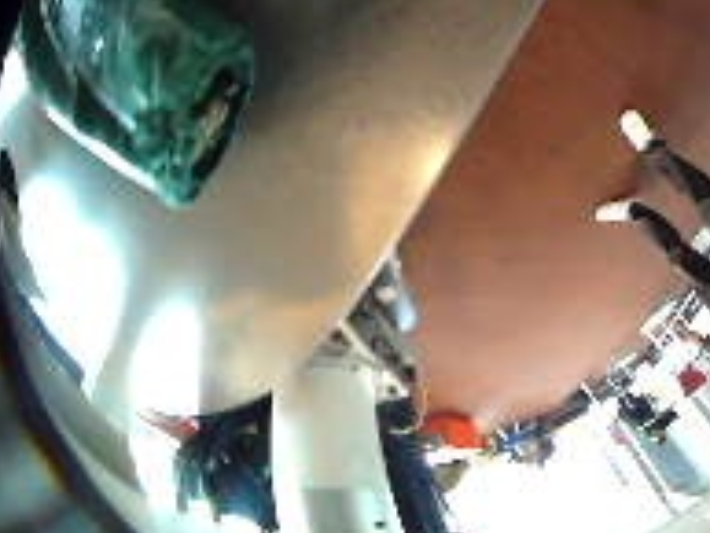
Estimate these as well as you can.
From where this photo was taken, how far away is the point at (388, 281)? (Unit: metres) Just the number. 0.828
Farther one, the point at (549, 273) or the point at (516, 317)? point at (516, 317)
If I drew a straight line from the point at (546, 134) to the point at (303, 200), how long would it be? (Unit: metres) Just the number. 1.017
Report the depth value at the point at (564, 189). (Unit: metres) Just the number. 0.872
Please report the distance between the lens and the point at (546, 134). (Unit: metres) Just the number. 0.715
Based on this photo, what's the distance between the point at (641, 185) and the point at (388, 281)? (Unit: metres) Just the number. 1.322
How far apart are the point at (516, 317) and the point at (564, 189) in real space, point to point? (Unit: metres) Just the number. 0.924
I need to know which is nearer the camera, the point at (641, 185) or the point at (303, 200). point at (303, 200)
